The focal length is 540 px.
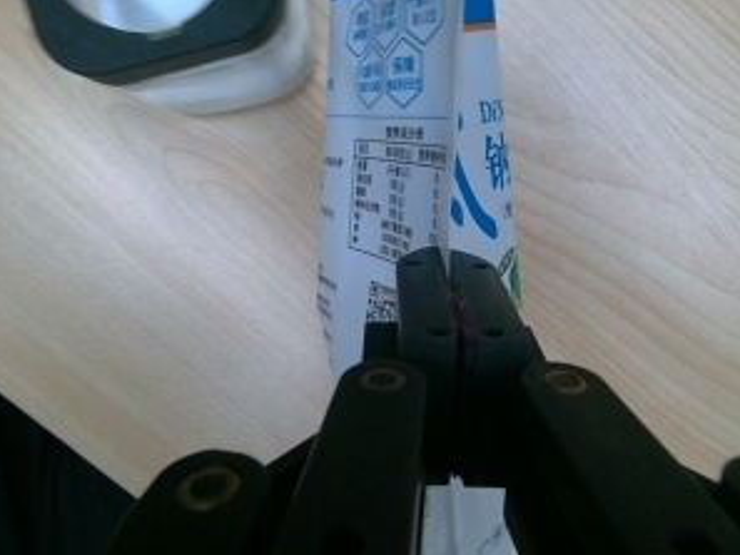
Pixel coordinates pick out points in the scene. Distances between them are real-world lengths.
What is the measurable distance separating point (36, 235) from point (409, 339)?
0.233 meters

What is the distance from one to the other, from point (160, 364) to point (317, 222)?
0.099 metres

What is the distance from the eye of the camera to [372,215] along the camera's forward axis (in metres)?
0.150

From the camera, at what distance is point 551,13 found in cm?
22.7

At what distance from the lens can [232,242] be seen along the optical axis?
0.807ft

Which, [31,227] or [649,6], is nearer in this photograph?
[649,6]

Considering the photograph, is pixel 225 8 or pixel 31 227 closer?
pixel 225 8

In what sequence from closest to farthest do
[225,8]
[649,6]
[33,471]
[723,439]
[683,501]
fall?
[683,501] → [225,8] → [649,6] → [723,439] → [33,471]

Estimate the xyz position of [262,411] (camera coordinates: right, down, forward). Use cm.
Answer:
(-5.0, 6.3, 25.5)

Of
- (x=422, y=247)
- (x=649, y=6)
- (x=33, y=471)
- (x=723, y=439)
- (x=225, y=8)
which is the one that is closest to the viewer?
(x=422, y=247)

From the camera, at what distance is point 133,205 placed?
0.246 m

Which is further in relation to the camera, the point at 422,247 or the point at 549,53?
the point at 549,53

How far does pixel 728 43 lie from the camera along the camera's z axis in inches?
8.83

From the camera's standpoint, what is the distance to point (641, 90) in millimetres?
229

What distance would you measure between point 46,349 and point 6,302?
0.028 meters

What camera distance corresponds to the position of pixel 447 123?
0.120m

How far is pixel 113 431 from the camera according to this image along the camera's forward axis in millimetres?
260

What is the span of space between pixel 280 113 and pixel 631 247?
0.167m

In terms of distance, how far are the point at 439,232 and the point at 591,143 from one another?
5.66 inches

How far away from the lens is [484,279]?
0.099m

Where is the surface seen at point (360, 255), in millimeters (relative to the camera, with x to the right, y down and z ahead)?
(-3, -6, 158)

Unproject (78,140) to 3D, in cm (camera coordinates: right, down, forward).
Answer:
(-12.9, -6.1, 24.4)

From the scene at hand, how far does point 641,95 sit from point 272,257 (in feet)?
0.580
